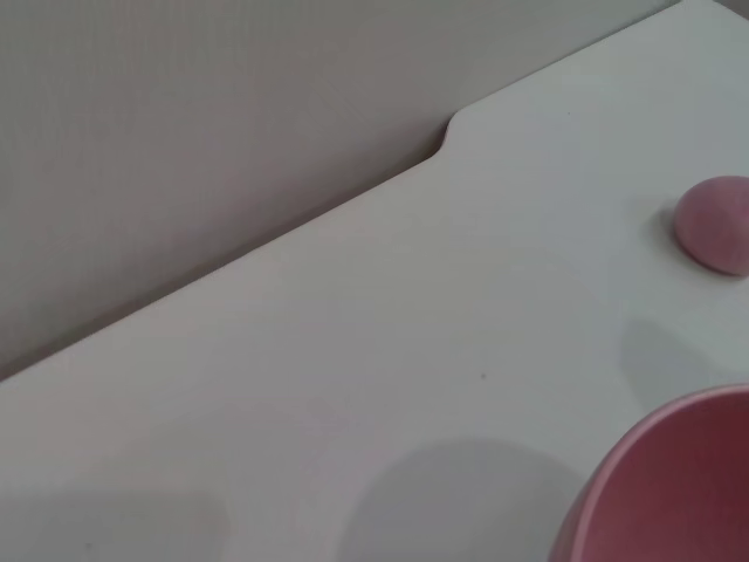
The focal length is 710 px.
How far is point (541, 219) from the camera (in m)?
0.461
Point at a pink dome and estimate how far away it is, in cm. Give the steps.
Location: (716, 226)
Edge pixels: (709, 179), (709, 269)
Apparent size = 269 − 179 = 90 px
Real size ≈ 5.7 cm
Depth = focal length × real size ÷ apparent size = 710 × 5.7 ÷ 90 = 45.0 cm
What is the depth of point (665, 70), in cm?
60.9
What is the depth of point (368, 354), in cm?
36.9
